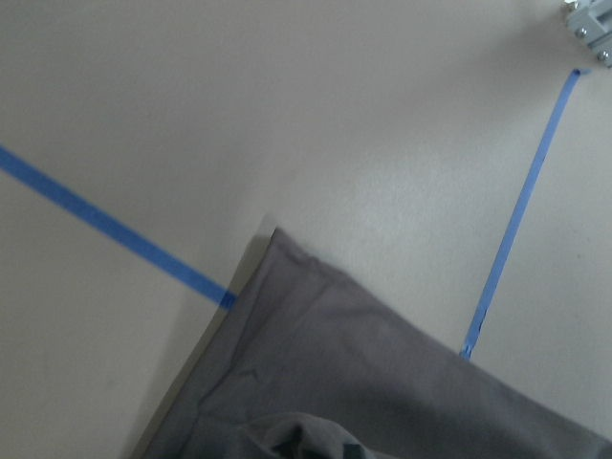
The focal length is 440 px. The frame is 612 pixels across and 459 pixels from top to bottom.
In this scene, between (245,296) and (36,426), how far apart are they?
122mm

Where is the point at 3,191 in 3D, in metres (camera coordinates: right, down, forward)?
(-0.157, -0.021, 0.229)

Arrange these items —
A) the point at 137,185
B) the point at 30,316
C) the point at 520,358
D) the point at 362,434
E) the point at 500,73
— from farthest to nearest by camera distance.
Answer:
the point at 500,73 → the point at 520,358 → the point at 362,434 → the point at 137,185 → the point at 30,316

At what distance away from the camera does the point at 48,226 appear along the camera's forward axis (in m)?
0.235

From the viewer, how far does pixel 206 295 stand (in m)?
0.260

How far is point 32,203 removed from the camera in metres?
0.234

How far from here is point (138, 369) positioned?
241 mm

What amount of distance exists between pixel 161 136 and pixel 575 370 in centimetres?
36.2

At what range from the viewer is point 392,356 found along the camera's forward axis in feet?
0.978

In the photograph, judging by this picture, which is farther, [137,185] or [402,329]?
[402,329]

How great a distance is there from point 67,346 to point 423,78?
0.993 ft

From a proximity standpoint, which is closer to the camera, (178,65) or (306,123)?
(178,65)

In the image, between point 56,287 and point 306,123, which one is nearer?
point 56,287

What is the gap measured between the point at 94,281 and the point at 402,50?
0.892 ft

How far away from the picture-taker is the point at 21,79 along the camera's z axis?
0.788ft

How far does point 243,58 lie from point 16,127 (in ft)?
0.455

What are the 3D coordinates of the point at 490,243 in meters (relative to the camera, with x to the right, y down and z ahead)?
(0.143, 0.009, 0.347)

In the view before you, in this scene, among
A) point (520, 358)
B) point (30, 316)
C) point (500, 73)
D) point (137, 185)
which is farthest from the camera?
point (500, 73)

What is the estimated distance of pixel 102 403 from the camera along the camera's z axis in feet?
0.762

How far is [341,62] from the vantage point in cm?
32.0

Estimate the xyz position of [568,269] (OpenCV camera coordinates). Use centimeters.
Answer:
(22.2, 3.1, 37.5)

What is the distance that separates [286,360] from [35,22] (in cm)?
24.1

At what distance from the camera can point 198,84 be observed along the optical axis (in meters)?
0.277
